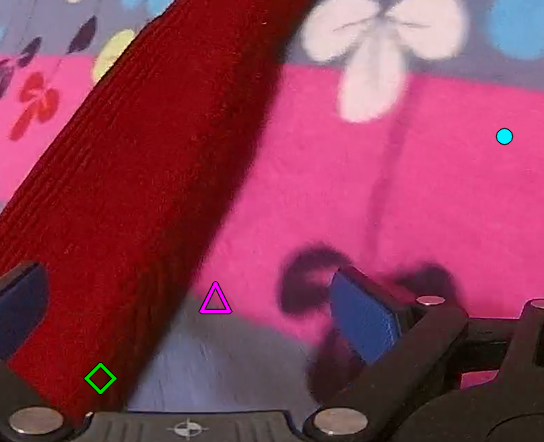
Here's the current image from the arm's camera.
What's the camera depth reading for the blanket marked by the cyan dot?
6.6 inches

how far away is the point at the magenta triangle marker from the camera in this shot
7.8 inches

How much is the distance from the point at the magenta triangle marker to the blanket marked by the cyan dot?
4.8 inches

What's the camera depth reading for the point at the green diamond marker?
7.5 inches

